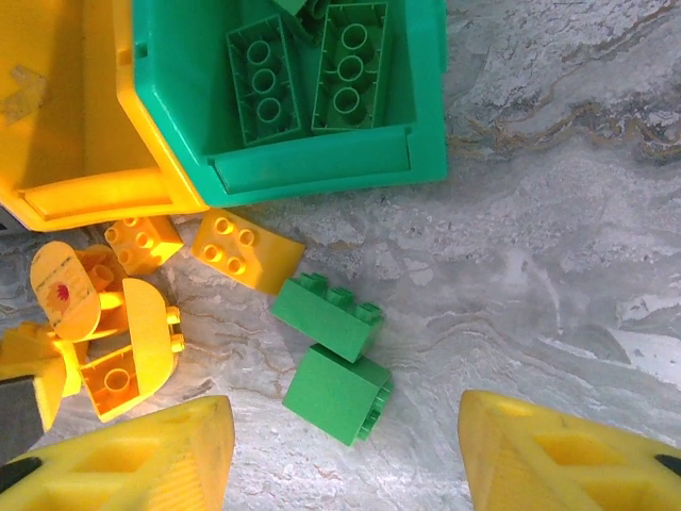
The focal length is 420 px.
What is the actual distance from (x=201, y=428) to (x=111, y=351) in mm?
231

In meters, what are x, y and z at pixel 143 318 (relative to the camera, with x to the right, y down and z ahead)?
(-0.108, 0.034, 0.224)

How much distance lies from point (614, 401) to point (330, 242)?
15.5 cm

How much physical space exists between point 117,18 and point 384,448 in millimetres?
236

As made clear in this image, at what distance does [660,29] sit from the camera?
0.186 meters

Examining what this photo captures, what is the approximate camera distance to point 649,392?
18.2 cm

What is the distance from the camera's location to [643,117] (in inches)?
7.34

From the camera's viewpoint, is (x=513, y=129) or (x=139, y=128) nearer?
(x=139, y=128)

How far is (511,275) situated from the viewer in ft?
0.657

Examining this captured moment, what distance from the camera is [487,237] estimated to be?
20.4cm

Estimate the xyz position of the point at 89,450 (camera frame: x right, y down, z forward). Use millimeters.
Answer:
(-41, 32, 67)

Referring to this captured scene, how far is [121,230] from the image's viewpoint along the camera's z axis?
244mm

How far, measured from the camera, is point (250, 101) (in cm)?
22.4

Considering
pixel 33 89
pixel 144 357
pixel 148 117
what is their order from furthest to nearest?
pixel 33 89 > pixel 144 357 > pixel 148 117

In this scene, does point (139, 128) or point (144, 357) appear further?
point (144, 357)

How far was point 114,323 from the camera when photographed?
0.812 ft

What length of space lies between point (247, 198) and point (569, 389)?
17.7 cm

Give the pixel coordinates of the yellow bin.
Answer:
[64,197]

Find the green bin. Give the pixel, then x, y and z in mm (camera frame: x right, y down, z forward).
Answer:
[320, 170], at (-10, -39, 189)
